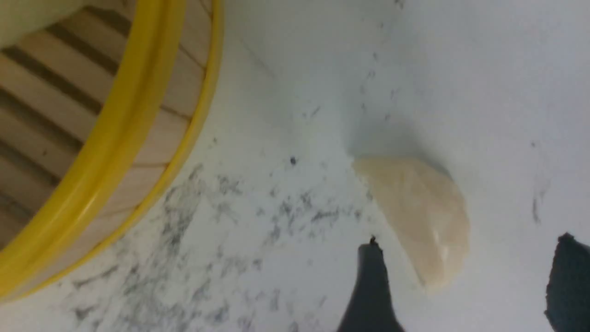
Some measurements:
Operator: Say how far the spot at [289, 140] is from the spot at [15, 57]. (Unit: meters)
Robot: Approximately 0.10 meters.
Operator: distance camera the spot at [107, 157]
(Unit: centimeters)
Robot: It's about 12 centimeters away.
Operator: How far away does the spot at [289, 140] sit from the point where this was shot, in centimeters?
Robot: The camera is 18 centimeters from the spot at [289, 140].
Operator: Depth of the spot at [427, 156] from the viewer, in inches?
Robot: Around 7 inches.
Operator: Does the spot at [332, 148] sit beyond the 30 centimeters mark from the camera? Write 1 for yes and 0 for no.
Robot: 0
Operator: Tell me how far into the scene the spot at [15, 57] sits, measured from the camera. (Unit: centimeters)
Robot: Estimated at 15 centimeters.
